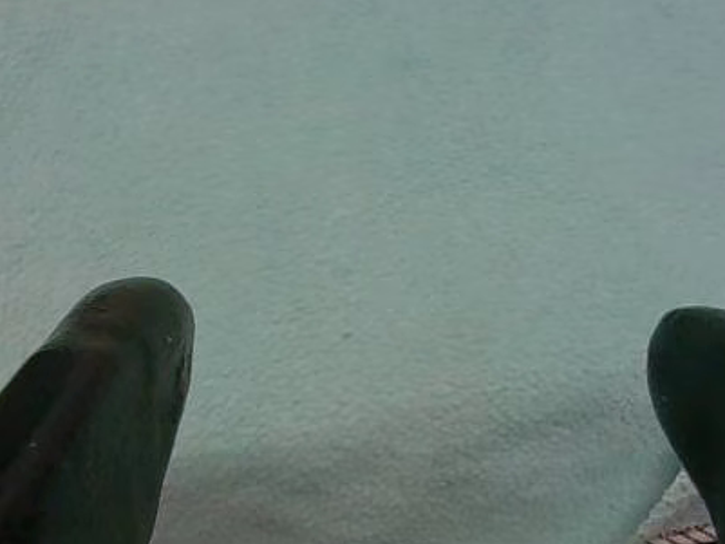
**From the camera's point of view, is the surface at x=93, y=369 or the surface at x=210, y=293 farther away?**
The surface at x=210, y=293

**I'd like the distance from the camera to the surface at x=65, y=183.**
176 mm

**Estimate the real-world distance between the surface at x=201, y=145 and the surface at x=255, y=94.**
21 mm

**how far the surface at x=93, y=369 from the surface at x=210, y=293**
94 mm

